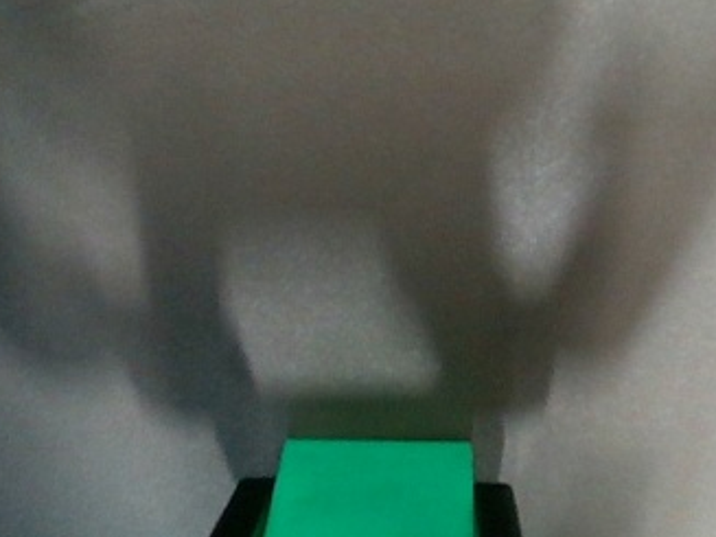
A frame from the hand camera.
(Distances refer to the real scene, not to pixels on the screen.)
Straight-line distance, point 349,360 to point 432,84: 5 cm.
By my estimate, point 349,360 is 15 cm from the camera.
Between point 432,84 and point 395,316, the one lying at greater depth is point 395,316.
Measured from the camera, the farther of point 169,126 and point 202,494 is point 202,494.
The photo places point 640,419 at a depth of 15 cm.
